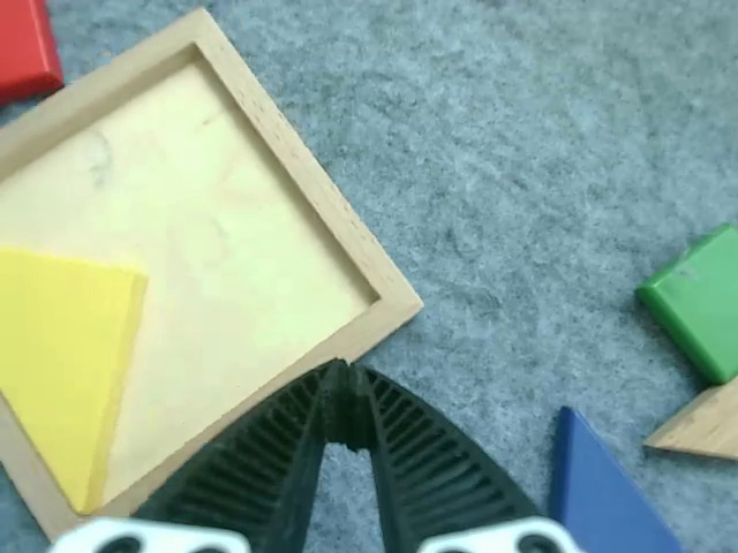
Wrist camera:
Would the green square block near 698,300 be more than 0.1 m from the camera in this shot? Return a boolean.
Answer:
true
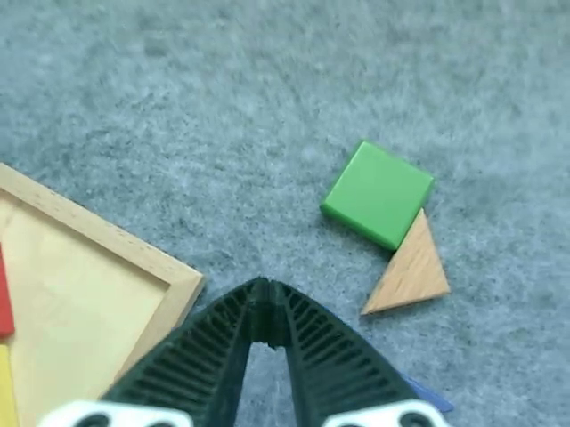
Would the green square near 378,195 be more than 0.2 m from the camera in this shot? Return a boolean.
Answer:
false
